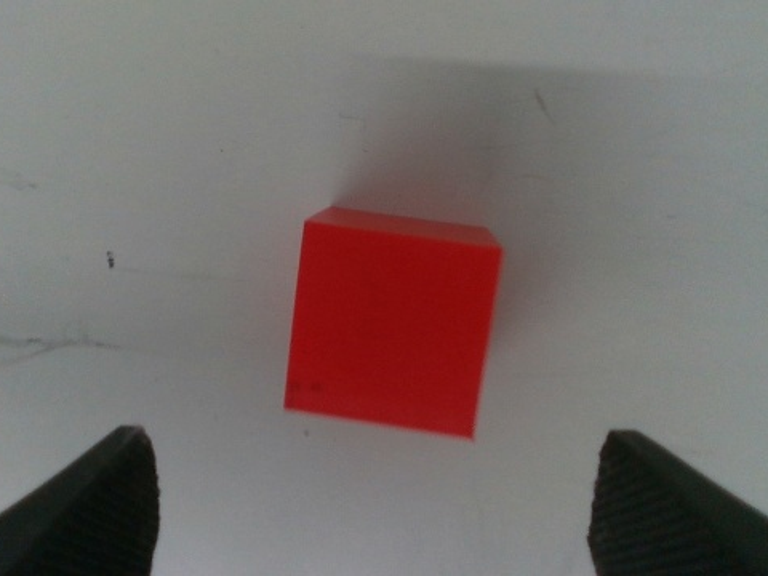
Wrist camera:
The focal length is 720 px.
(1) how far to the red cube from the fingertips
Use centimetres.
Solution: 6.6
